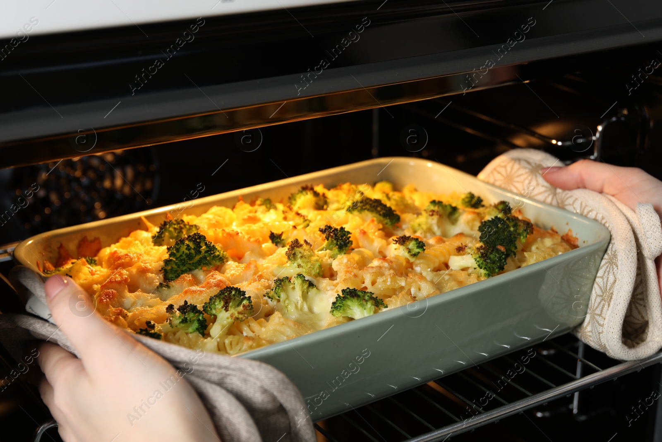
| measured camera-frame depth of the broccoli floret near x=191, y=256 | 0.54 m. |
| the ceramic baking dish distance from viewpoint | 0.48 m. |
